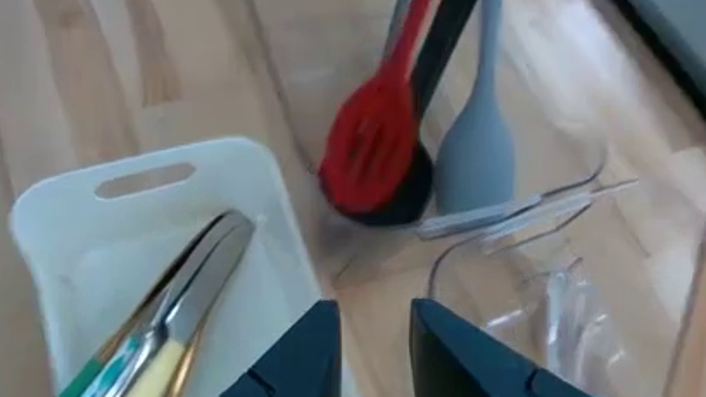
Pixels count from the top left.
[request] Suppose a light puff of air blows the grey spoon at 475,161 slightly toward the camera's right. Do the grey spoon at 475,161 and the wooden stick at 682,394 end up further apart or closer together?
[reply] closer together
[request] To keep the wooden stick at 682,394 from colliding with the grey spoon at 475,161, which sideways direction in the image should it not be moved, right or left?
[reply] left
